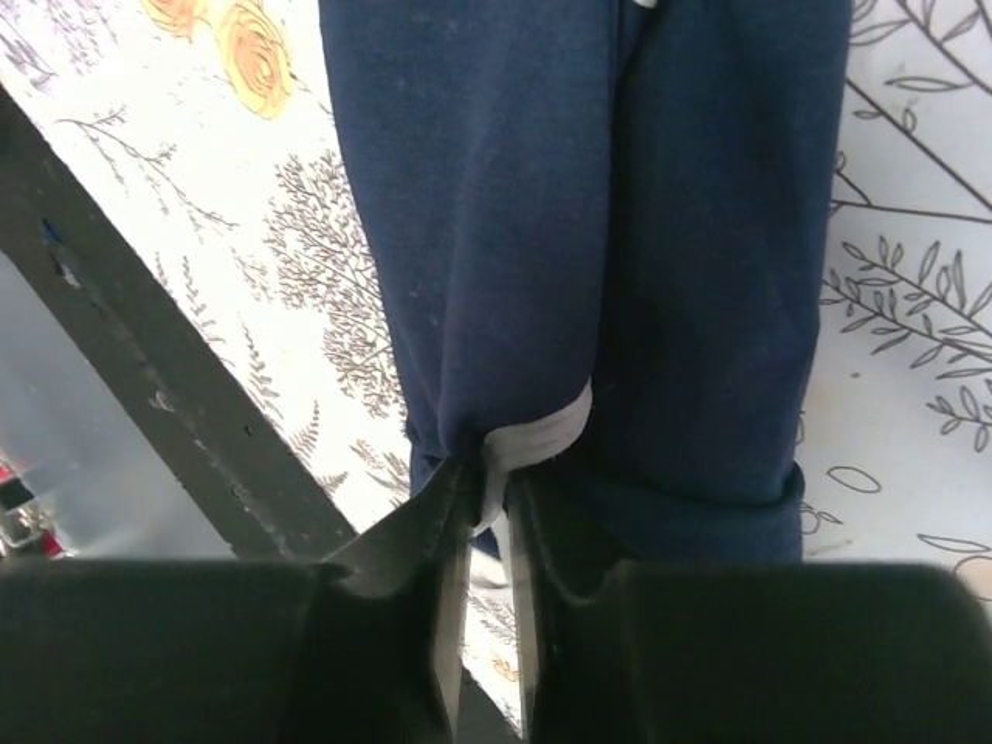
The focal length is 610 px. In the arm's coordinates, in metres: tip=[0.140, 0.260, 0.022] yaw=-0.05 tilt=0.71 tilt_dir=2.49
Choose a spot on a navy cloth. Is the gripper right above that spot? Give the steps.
Navy cloth: at (591, 179)
Going straight down, the gripper lands at: (512, 439)
Gap right in the image ~ 0.030 m
Gap up in the image ~ 0.071 m
Image right, in the arm's axes = (cos(yaw), sin(yaw)) = (cos(-0.05), sin(-0.05)) = (0.999, -0.050)
Image up, in the arm's axes = (-sin(yaw), cos(yaw)) = (0.050, 0.999)
Move = gap right * image right + gap up * image up = 0.030 * (0.999, -0.050) + 0.071 * (0.050, 0.999) = (0.034, 0.069) m
Target = tip + move = (0.140, 0.260) + (0.034, 0.069) = (0.174, 0.329) m
Distance to move = sqrt(0.034**2 + 0.069**2) = 0.077 m
Lined up (within 0.02 m)? 0.077 >= 0.02, so no
